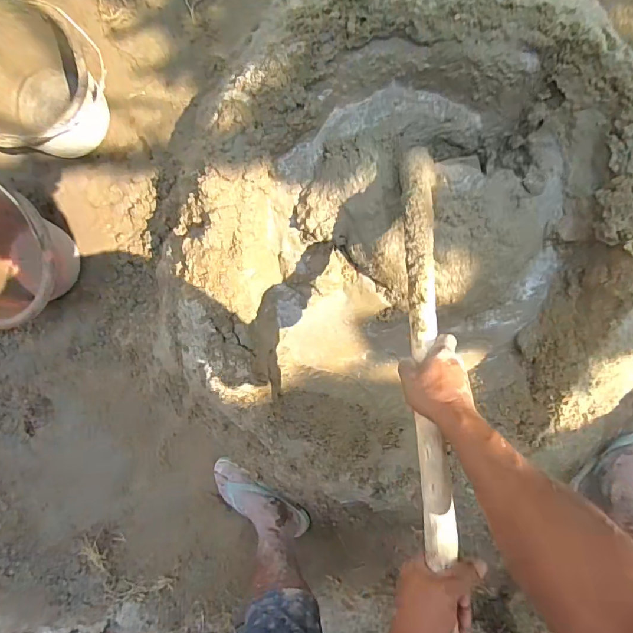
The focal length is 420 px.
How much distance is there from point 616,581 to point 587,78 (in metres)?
0.719

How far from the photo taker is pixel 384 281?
0.818 metres

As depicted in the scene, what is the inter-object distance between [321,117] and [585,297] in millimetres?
564

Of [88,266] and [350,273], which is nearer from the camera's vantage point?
[350,273]

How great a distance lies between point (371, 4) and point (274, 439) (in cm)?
74.8

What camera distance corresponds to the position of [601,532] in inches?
12.53

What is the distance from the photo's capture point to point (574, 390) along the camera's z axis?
73.0cm

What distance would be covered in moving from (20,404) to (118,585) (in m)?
0.577

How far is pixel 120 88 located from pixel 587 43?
937 mm

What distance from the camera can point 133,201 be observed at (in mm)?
1028

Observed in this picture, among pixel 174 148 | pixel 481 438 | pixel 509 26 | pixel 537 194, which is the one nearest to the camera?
pixel 481 438

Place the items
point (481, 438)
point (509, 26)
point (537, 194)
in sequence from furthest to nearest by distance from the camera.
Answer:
point (537, 194) > point (509, 26) > point (481, 438)

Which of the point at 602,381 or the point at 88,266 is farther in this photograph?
the point at 88,266

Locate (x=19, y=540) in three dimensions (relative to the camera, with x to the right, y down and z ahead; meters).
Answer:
(-0.882, 0.665, 1.176)

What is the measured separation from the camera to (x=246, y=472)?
1007mm

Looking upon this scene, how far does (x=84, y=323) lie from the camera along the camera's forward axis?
1.085 meters

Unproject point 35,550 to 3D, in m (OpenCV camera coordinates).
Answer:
(-0.832, 0.692, 1.176)

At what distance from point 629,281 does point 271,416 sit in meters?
0.629

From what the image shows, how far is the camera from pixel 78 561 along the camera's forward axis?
1162mm

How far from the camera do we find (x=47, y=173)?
1.038 m

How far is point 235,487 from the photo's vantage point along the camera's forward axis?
1030 mm

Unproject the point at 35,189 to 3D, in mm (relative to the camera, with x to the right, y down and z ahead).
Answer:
(-696, -313, 1038)

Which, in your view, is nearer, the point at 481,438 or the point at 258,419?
the point at 481,438
